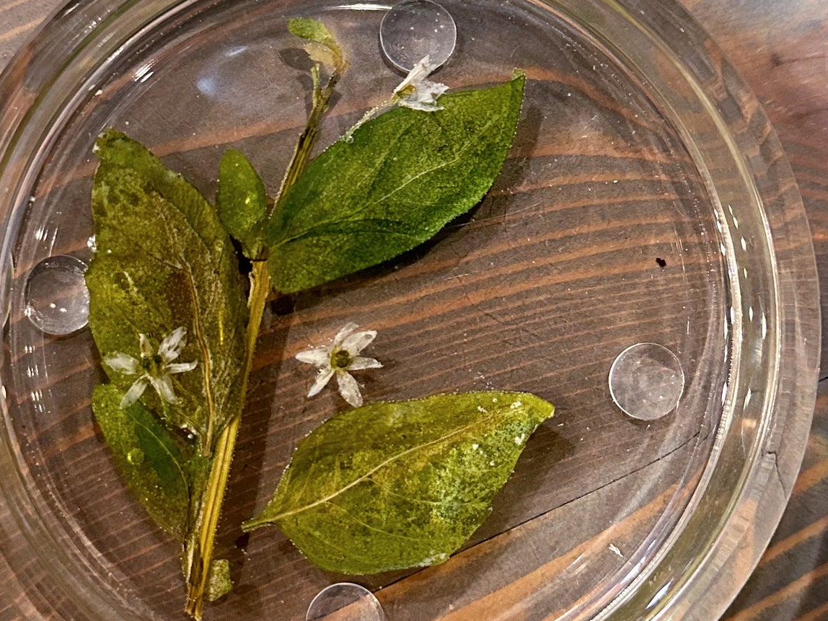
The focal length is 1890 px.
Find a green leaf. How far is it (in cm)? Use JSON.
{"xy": [167, 283], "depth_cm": 20.3}
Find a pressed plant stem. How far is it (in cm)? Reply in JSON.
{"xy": [254, 324], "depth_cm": 20.9}
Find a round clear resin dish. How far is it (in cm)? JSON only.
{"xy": [458, 312], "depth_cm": 21.7}
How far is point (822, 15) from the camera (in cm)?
21.8
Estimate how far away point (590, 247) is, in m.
0.22
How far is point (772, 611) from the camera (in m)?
0.22
